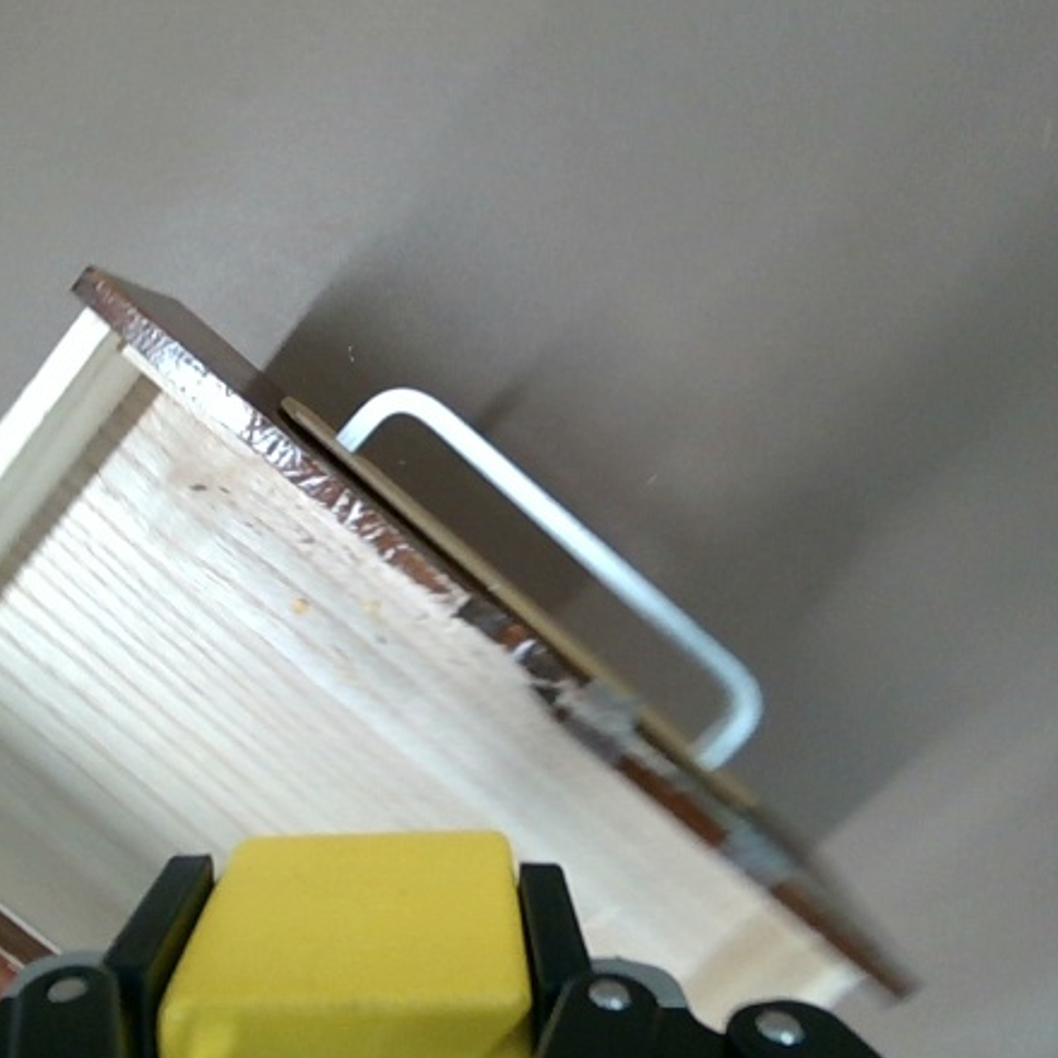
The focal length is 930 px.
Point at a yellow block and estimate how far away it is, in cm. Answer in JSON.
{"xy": [347, 1001], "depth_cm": 11.6}
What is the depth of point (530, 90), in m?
0.392
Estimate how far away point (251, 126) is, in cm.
40.7
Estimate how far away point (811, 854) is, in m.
0.460
